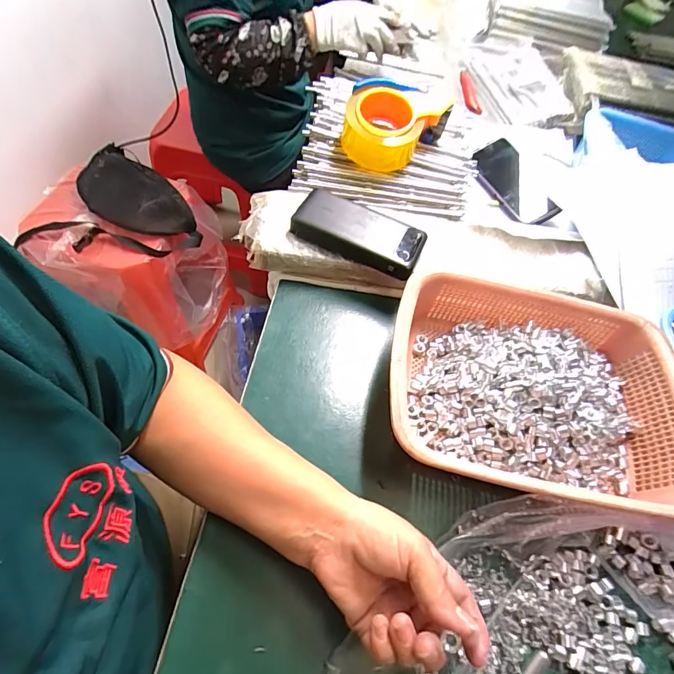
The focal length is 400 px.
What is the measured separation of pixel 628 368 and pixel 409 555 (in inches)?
13.65

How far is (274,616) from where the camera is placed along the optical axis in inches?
12.47

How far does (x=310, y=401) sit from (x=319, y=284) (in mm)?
159

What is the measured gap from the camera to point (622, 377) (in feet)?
1.477

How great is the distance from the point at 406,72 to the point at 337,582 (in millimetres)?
883

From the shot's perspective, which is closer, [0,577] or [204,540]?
[0,577]

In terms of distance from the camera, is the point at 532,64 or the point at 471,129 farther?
the point at 532,64

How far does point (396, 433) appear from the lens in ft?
1.087

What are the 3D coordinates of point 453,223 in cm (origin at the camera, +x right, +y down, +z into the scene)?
(15.6, -15.2, 53.2)

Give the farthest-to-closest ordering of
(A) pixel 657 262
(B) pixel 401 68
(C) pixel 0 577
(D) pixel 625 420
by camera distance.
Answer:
(B) pixel 401 68, (A) pixel 657 262, (D) pixel 625 420, (C) pixel 0 577

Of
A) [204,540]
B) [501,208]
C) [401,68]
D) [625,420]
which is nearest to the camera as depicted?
[204,540]

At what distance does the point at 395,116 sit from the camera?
55.4 centimetres

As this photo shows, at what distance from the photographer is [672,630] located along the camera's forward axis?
0.338m

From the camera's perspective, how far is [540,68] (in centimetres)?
86.2

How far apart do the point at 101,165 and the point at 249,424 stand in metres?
0.799

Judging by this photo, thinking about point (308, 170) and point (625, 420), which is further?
point (308, 170)

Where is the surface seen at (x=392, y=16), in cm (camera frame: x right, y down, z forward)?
(10.0, -58.1, 72.1)

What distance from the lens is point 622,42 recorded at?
1018 millimetres

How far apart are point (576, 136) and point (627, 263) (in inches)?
12.91

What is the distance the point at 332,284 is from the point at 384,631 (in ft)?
1.152

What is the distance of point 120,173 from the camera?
2.742 ft

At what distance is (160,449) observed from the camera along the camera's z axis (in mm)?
322

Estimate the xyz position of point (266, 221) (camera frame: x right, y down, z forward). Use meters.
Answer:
(-0.083, -0.138, 0.472)
